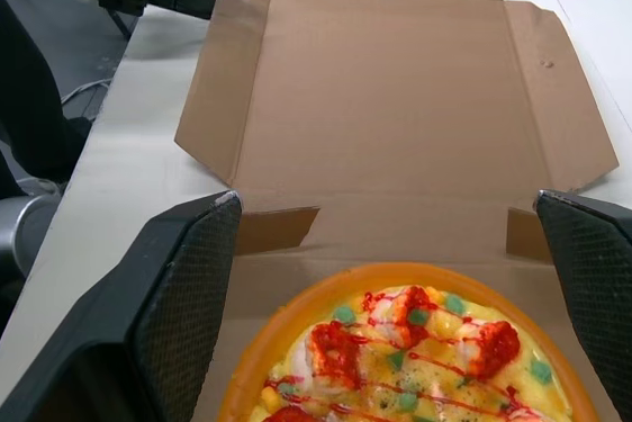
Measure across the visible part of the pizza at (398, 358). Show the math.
Actual size ≈ 12.5 cm
Edges: (283, 358), (545, 358)
Size in pixels = 545 - 283 = 262 px
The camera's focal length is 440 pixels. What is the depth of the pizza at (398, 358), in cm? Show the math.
Depth = focal length · actual size / size in pixels = 440 · 12.5 / 262 = 21.0 cm
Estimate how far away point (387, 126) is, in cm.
31.4
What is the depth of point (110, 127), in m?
0.304
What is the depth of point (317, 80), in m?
0.337
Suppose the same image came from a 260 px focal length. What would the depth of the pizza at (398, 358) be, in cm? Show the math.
Depth = focal length · actual size / size in pixels = 260 · 12.5 / 262 = 12.4 cm
